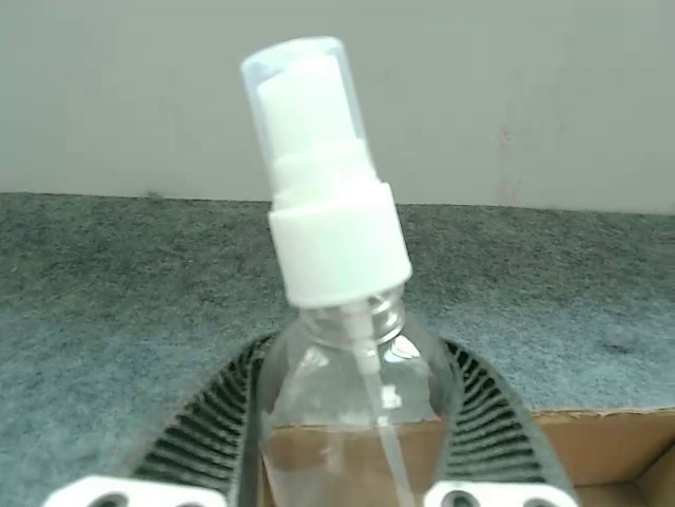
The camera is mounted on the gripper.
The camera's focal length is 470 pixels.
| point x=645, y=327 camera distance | 257 mm |
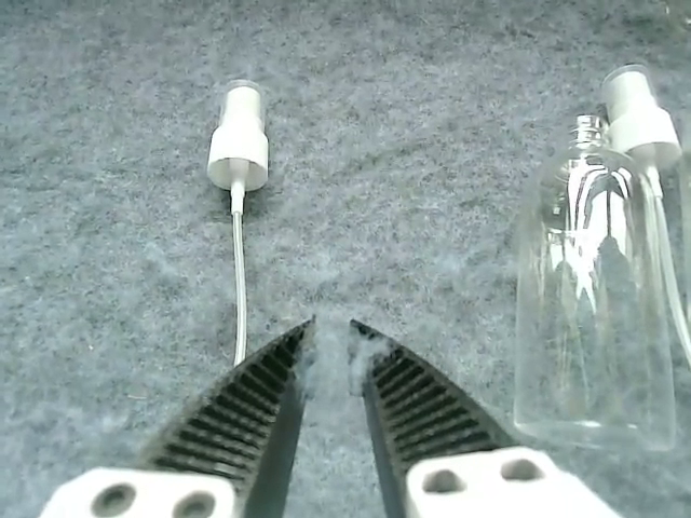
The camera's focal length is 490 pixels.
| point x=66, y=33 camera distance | 247 mm |
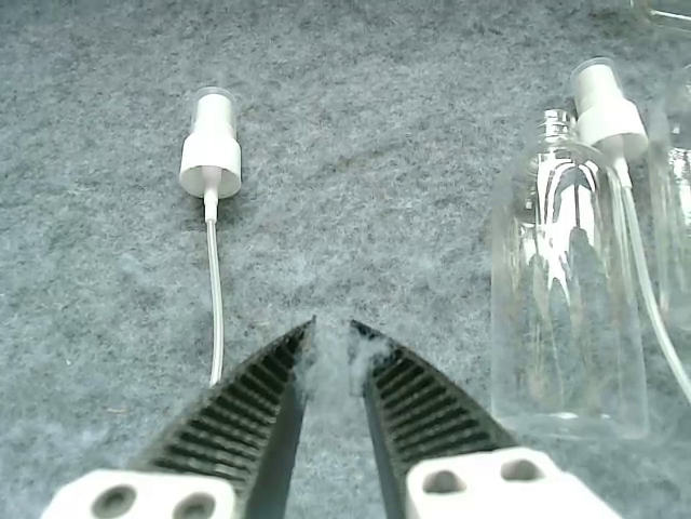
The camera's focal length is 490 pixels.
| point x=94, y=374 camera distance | 172 mm |
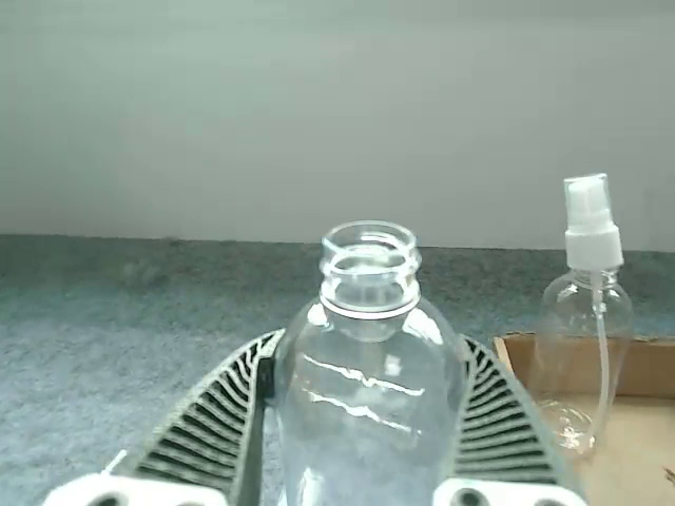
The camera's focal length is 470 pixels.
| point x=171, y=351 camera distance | 349 mm |
